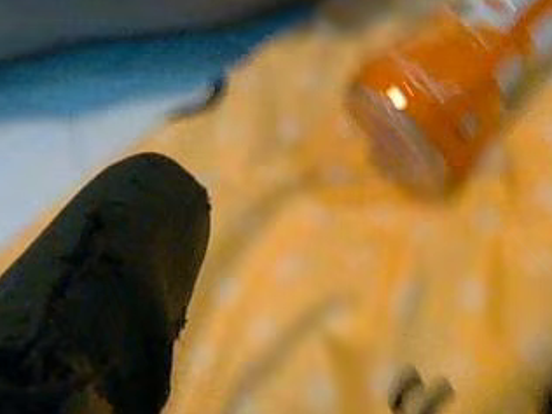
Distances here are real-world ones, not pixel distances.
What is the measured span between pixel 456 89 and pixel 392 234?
0.192ft

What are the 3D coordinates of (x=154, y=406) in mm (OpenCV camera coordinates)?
(-13, 22, 86)

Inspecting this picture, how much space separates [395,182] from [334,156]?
2.9 cm

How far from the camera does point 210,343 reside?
25.3 cm

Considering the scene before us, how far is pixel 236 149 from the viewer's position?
0.971ft

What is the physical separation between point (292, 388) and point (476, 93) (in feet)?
0.402

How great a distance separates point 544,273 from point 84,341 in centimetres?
18.9

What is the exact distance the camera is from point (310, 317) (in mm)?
248

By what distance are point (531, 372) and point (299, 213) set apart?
103 mm

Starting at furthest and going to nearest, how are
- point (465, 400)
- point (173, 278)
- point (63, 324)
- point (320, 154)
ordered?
point (320, 154), point (465, 400), point (173, 278), point (63, 324)

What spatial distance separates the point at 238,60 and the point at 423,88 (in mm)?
122

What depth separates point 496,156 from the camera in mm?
258

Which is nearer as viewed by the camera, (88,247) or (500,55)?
(88,247)

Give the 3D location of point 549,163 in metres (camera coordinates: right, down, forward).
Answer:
(0.099, -0.015, 0.247)

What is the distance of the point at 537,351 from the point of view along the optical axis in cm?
21.8

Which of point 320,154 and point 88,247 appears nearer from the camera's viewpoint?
point 88,247

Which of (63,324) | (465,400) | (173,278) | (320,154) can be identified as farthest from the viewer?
(320,154)

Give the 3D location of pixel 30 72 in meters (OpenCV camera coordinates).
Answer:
(-0.122, -0.068, 0.372)

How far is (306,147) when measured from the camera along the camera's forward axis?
293 millimetres

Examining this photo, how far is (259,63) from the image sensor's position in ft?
1.054

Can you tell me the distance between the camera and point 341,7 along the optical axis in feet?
1.072

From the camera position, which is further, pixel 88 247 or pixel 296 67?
pixel 296 67

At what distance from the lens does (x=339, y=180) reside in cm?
28.2
